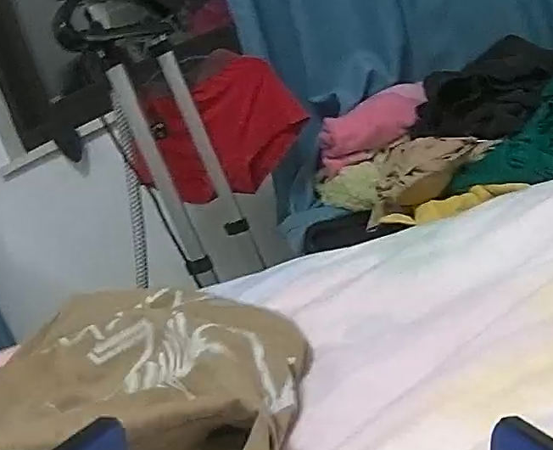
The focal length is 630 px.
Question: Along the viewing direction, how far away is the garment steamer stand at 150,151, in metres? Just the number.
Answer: 1.10

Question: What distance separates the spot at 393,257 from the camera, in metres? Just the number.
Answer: 0.53

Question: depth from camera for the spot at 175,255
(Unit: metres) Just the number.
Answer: 1.73

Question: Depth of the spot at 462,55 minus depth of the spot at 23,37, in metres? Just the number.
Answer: -0.26

